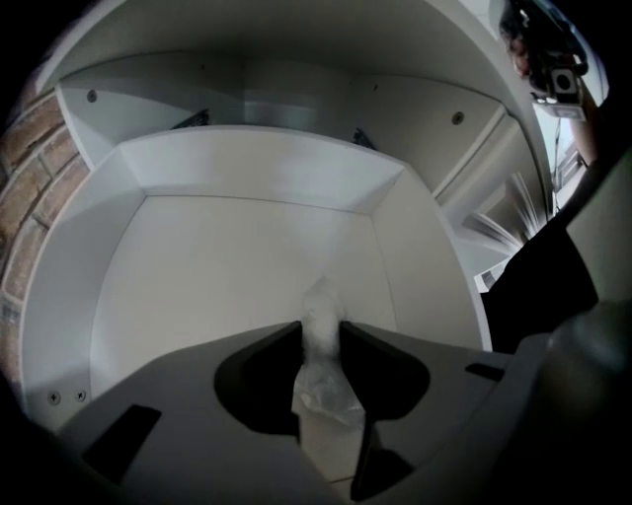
Q1. The surface at (x=274, y=180) to the surface at (x=257, y=254), how far? (in cm)
A1. 7.7 cm

Q2. Looking at this photo, what's the depth of the drawer at (x=197, y=255)? (in cm)
A2. 11.9 cm

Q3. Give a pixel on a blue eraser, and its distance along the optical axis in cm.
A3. not found

